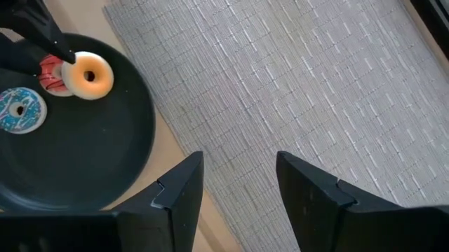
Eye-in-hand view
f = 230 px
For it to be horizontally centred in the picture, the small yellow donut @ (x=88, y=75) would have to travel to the right.
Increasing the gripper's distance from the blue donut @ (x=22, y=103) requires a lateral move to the right.
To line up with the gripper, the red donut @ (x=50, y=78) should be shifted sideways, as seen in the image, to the right.
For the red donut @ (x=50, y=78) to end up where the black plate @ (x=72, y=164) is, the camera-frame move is 1.7 centimeters to the right, 9.3 centimeters down and 1.0 centimeters forward.
